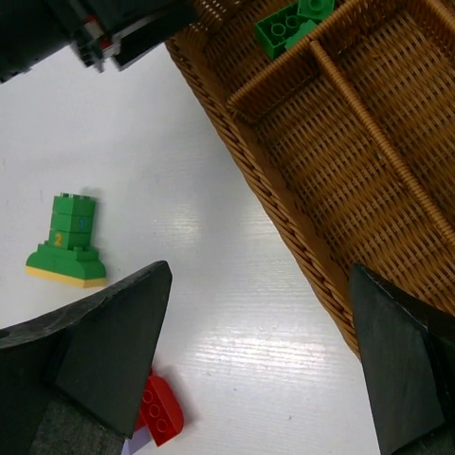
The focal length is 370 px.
To hold on to the green lego near x=66, y=258 with a single half-width crop, which side should I cut away, left or right?
A. right B. left
A.
If a crop box centered on the red lego brick near x=161, y=412 were slid until it was centered on the green lego near x=66, y=258, would it slide left or right?
A. left B. right
A.
If the wrist camera were remounted upside down, on which side of the red lego brick near x=161, y=412 would the gripper show up in its photos, right or left?
A. left B. right
A.
